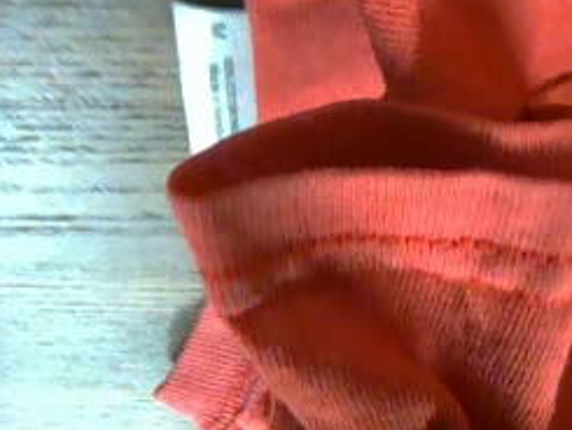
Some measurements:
Depth-wise, which is further back, point [143, 176] or point [3, 337]?
Point [3, 337]
Depth-wise, which is further back, point [496, 141] or point [127, 426]?
Point [127, 426]
Depth reading at point [12, 26], in inches?
About 5 inches
Camera distance of point [323, 68], in inches?
About 5 inches
distance point [218, 68] and point [3, 337]
Use inches.
About 4 inches
distance from camera to point [218, 68], in inches?
About 5 inches
